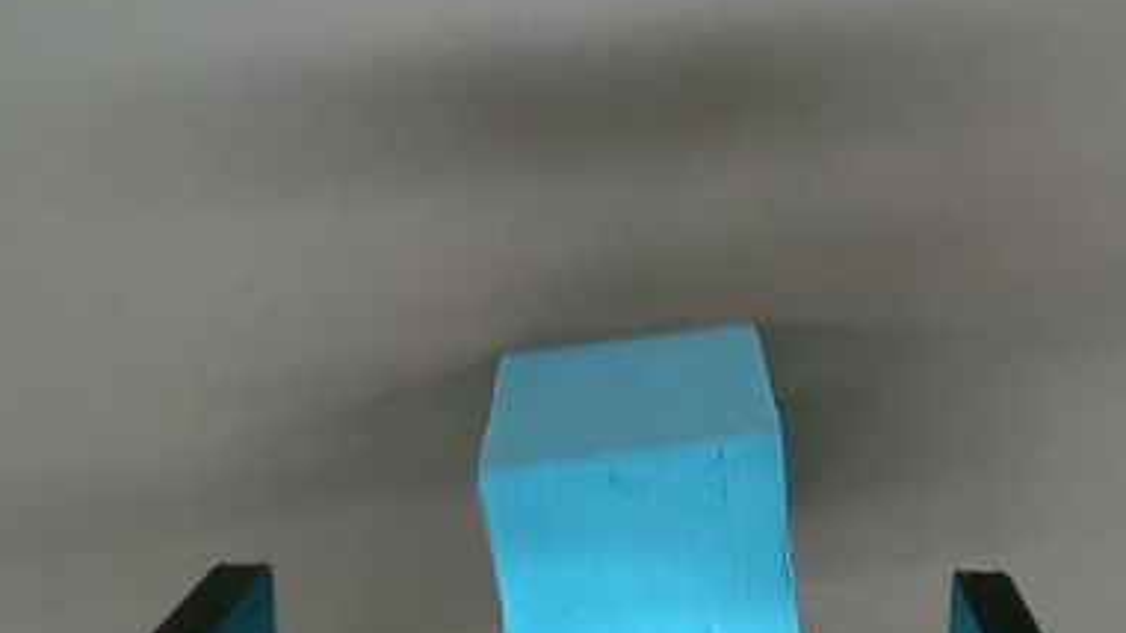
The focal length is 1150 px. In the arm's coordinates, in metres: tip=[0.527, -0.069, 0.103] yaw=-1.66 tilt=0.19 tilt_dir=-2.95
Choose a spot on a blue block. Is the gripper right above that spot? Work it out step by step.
Blue block: pixel (630, 448)
Spot straight below the gripper: (620, 300)
Gap right in the picture ≈ 0.002 m
Gap up in the picture ≈ -0.009 m
Picture right, in the arm's axes = (cos(yaw), sin(yaw)) = (cos(-1.66), sin(-1.66)) = (-0.089, -0.996)
Picture up, in the arm's axes = (-sin(yaw), cos(yaw)) = (0.996, -0.089)
Move = gap right × picture right + gap up × picture up = 0.002 × (-0.089, -0.996) + (-0.009) × (0.996, -0.089) = (-0.009, -0.001) m
Target = tip + move = (0.527, -0.069) + (-0.009, -0.001) = (0.518, -0.070) m
Length of the move = √((-0.009)² + (-0.001)²) = 0.009 m
Lined up (within 0.02 m)? 0.009 < 0.02, so yes
